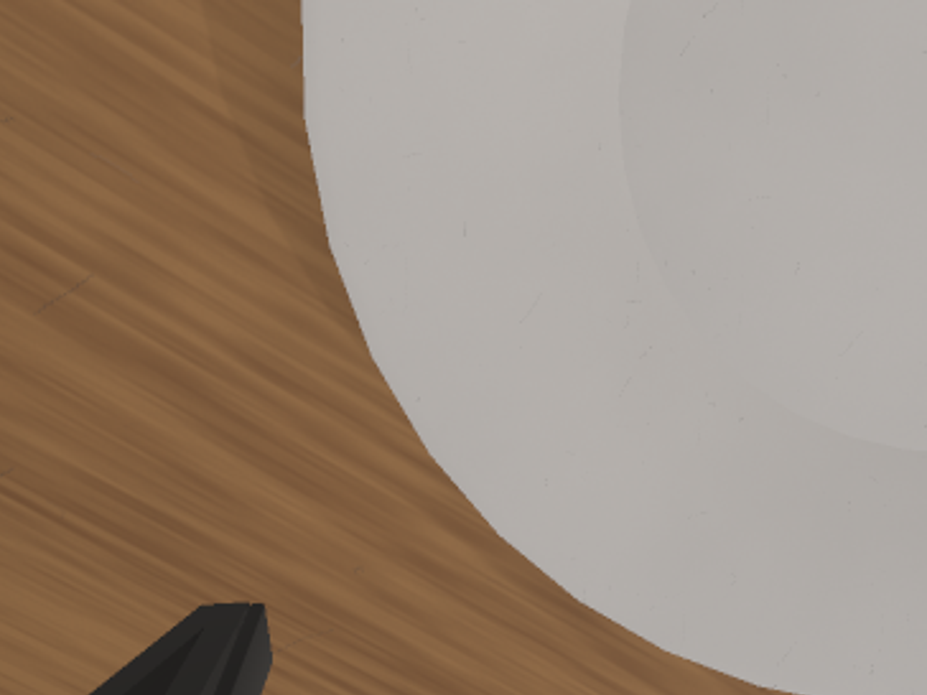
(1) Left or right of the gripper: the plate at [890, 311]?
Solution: right
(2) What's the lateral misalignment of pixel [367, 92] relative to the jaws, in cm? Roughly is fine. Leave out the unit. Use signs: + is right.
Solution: -4
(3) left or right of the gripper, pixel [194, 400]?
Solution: left
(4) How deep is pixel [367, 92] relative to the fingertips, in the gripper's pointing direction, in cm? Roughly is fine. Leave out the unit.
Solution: 11
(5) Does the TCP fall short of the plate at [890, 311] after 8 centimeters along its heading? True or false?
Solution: True
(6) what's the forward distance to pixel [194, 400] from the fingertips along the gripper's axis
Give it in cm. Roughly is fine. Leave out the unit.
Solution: 13
